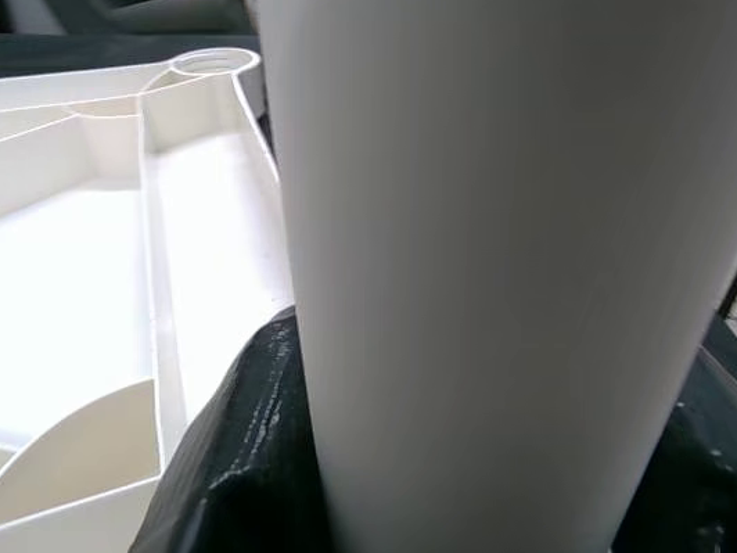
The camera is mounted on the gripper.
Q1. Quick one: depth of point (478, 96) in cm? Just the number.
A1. 4

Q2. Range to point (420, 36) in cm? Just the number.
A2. 4

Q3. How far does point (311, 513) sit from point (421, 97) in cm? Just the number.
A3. 4

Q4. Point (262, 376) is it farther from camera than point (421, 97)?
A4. Yep.

